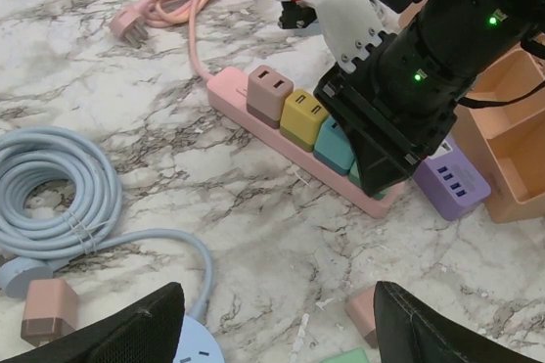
**To widen the gap between the purple power strip near <455, 188> and the pink power strip near <227, 85>, which way in the picture should the purple power strip near <455, 188> be slid, left or right?**
Right.

**To guard the purple power strip near <455, 188> against a sideways collision with the pink power strip near <227, 85>, on which side of the purple power strip near <455, 188> should a bumper go, right or left?**
Left.

